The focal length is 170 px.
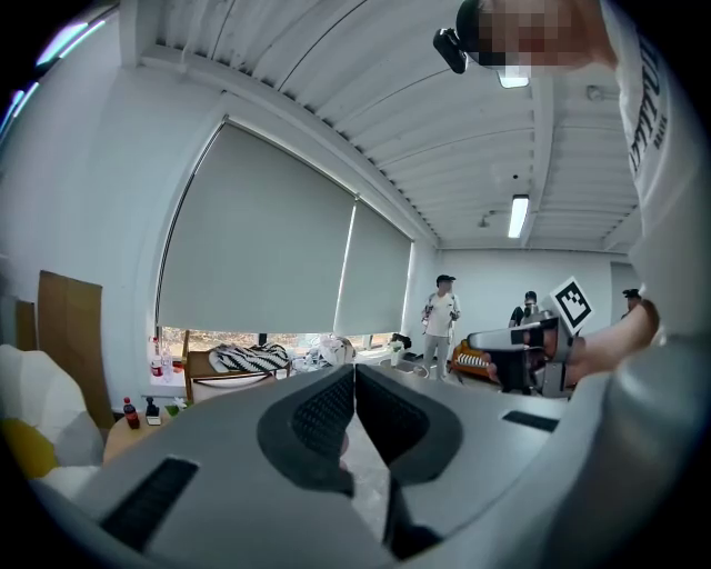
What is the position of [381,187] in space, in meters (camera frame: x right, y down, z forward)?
(0.358, -1.268, 2.033)

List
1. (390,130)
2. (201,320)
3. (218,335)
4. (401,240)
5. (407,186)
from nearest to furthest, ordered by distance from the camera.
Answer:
1. (201,320)
2. (390,130)
3. (218,335)
4. (407,186)
5. (401,240)

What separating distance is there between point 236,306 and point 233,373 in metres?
0.620

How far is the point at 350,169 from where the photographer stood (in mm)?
1766

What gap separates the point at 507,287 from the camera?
2.740m

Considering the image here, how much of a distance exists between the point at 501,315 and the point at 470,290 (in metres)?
0.832

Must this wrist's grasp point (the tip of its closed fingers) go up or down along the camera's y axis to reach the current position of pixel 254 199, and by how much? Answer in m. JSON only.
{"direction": "up", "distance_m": 0.786}

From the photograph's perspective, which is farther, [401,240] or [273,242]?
[401,240]

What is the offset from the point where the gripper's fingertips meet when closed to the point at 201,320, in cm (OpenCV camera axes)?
(-120.5, 24.4, 91.9)

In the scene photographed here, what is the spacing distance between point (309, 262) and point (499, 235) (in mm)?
3740

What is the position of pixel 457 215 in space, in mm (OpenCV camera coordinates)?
(1824, -1208, 2598)

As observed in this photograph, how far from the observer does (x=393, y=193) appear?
2235mm

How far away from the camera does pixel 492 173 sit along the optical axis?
4.831 feet

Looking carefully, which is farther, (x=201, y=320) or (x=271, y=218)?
(x=271, y=218)

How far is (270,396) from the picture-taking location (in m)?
0.064

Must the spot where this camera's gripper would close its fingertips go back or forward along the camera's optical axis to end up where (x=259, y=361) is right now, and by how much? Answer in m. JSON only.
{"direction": "forward", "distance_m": 0.785}

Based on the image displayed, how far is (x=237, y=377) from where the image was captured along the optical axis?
1066mm

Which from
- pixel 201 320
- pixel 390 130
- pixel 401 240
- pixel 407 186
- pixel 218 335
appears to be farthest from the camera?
pixel 401 240

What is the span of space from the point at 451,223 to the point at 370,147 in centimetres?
223.6

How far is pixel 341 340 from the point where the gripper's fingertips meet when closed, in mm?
1941

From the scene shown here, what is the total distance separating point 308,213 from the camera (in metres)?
1.654

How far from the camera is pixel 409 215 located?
260.8cm

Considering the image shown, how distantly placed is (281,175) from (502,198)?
112.94 inches

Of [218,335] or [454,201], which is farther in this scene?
[454,201]

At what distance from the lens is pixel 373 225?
7.862ft

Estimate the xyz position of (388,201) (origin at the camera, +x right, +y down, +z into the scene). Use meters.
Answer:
(0.494, -1.192, 2.296)

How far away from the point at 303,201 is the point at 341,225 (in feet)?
1.793
